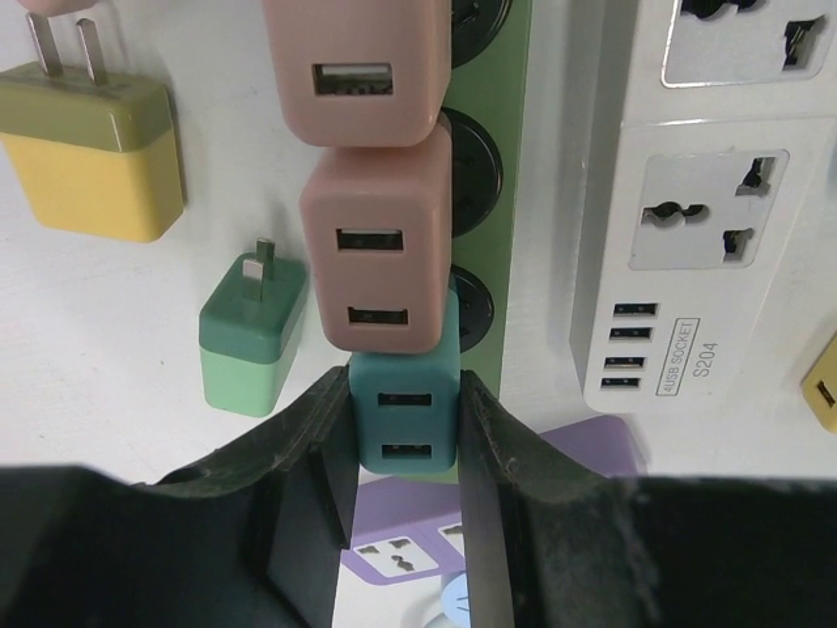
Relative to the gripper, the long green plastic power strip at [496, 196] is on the right.
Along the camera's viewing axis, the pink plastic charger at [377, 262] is 9.4 centimetres out.
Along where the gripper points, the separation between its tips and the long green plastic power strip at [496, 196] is 2.7 centimetres.
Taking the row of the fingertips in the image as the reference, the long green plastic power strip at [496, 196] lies above it.
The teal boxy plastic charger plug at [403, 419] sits 5.0 centimetres from the gripper's fingertips.
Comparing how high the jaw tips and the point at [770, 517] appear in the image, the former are higher.
